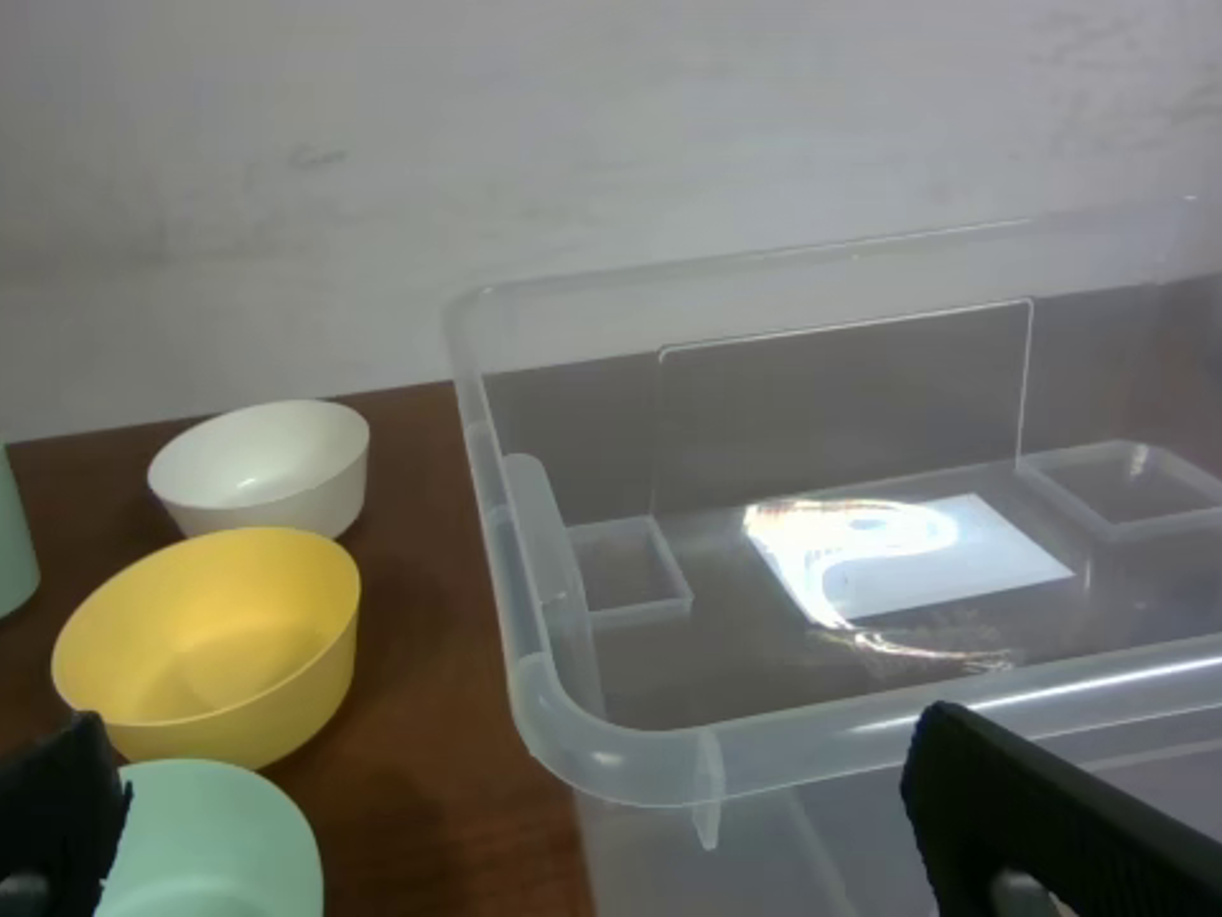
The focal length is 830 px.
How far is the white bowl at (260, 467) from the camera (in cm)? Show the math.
Physical size ≈ 12.1 cm
Edge pixels: (148, 468), (365, 468)
Size in pixels = 365 - 148 = 217 px
Distance from the camera = focal length · physical size / size in pixels = 830 · 12.1 / 217 = 46.3 cm
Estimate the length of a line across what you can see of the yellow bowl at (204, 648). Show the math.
Physical size ≈ 11.4 cm
Edge pixels: (59, 635), (353, 654)
Size in pixels = √((353 - 59)² + (654 - 635)²) = 295 px
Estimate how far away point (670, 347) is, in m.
0.389
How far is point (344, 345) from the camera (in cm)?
61.9
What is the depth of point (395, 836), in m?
0.286
